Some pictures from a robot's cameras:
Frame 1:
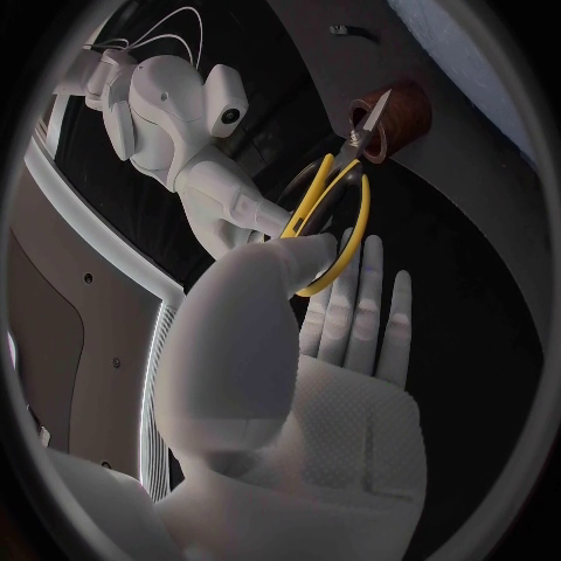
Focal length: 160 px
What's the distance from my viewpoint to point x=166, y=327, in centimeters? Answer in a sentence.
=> The distance from the camera to point x=166, y=327 comes out to 116.7 centimetres.
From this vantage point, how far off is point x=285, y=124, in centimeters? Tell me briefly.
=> The range from the camera to point x=285, y=124 is 77.8 centimetres.
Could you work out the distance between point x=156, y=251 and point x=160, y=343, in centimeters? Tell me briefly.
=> Straight-line distance, point x=156, y=251 to point x=160, y=343: 65.3 centimetres.
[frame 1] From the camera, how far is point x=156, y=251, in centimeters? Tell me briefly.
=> The z-distance from the camera to point x=156, y=251 is 117.3 centimetres.
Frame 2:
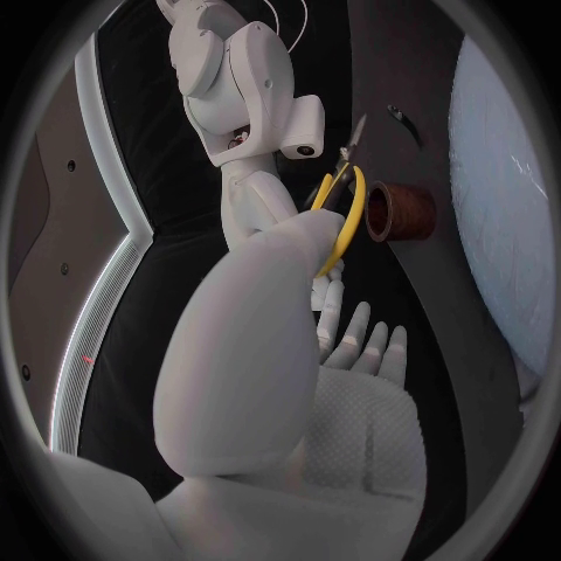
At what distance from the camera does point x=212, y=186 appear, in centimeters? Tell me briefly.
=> Measured from the camera, point x=212, y=186 is 101.9 centimetres away.
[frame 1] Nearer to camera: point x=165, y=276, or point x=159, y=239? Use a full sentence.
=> When point x=165, y=276 and point x=159, y=239 are compared by distance to the camera, the closer is point x=159, y=239.
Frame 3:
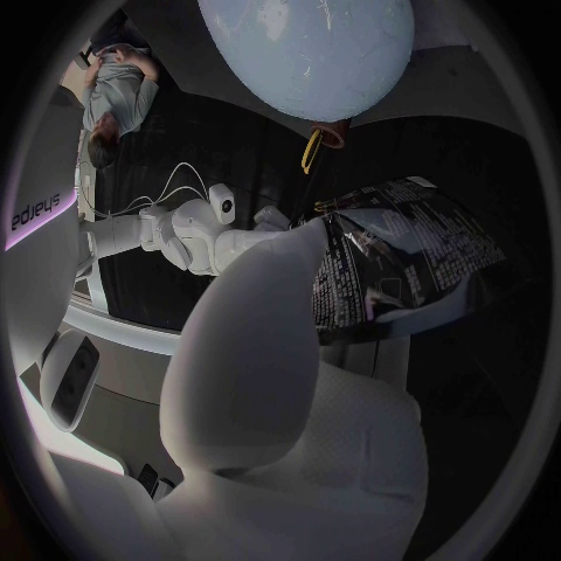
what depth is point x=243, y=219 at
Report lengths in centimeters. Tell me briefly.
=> The camera sees point x=243, y=219 at a depth of 116.3 centimetres.
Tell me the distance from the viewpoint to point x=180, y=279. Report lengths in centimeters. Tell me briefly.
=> The z-distance from the camera to point x=180, y=279 is 122.6 centimetres.
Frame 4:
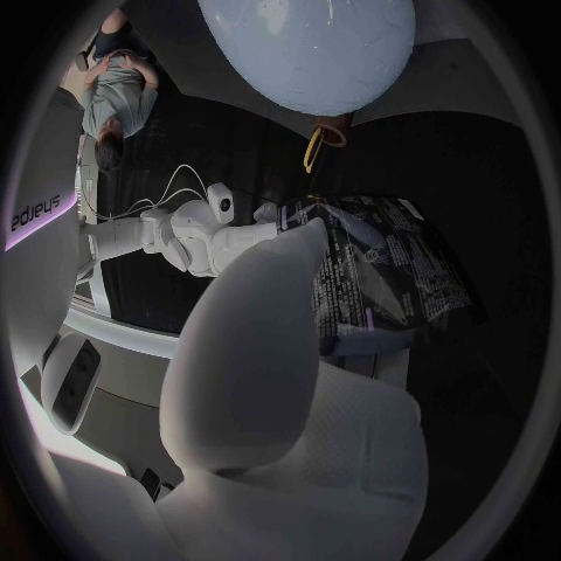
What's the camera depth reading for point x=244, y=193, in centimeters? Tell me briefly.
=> From the lens, point x=244, y=193 is about 107.2 centimetres away.
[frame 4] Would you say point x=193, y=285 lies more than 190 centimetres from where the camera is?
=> Nope
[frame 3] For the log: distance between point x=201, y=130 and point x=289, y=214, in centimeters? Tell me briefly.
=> distance from point x=201, y=130 to point x=289, y=214 is roughly 82.9 centimetres
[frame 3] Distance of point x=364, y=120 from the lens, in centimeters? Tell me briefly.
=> Point x=364, y=120 is at a depth of 29.7 centimetres.
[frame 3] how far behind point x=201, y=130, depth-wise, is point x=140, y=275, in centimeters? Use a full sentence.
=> The camera's distance to point x=140, y=275 is greater than its distance to point x=201, y=130 by 27.9 centimetres.
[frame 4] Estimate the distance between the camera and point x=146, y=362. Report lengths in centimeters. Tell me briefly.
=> Point x=146, y=362 lies at roughly 109.2 centimetres from the camera.
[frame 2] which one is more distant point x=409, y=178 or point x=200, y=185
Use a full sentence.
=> Comparing point x=409, y=178 with point x=200, y=185, the object at greater depth is point x=200, y=185.
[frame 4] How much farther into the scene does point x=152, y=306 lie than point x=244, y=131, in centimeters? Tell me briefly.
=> The range offset of point x=152, y=306 beyond point x=244, y=131 is 36.9 centimetres.
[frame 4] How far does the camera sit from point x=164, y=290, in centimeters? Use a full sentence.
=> Relative to the camera, point x=164, y=290 sits at a depth of 121.2 centimetres.
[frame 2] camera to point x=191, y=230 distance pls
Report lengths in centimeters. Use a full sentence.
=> The estimated depth of point x=191, y=230 from the camera is 114.7 centimetres.
